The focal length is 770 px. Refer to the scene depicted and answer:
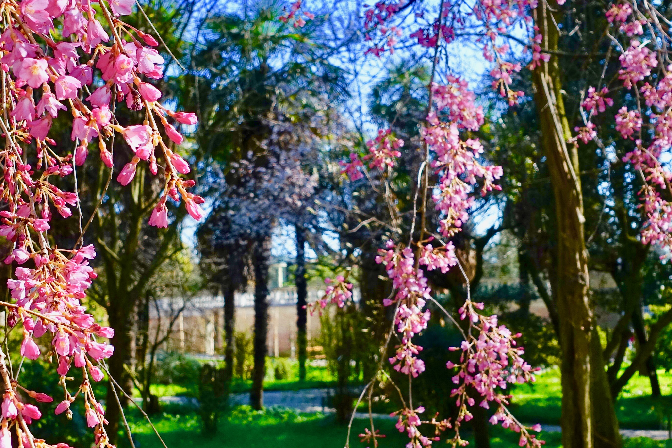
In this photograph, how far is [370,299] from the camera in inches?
504

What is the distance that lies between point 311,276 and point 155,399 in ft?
15.5

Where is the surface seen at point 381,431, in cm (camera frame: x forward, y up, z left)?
(1076, -292, -63)

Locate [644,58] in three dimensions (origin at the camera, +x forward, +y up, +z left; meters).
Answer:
(5.00, 1.03, -1.92)

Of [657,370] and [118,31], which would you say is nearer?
[118,31]

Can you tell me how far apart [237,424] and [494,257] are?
11.7 m

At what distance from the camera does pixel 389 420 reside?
1172 cm

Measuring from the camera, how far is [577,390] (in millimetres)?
5169

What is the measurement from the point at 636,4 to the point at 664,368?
1088cm

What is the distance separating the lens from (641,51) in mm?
5006

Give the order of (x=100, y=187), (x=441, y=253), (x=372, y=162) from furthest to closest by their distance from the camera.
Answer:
(x=372, y=162) > (x=441, y=253) > (x=100, y=187)

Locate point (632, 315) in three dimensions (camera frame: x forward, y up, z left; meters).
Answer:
(9.06, -1.07, -3.41)

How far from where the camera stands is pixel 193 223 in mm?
13212

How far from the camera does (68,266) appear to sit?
1.19 meters

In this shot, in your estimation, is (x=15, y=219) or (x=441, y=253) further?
(x=441, y=253)

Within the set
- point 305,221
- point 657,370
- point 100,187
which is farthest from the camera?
point 657,370

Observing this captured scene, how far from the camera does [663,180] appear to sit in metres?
4.94

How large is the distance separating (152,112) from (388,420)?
11.0m

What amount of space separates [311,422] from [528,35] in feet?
27.1

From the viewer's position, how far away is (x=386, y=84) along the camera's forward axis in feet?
26.7

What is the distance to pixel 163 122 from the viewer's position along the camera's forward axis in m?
1.09

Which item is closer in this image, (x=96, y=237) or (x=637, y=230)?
(x=96, y=237)

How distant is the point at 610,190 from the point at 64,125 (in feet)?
23.1
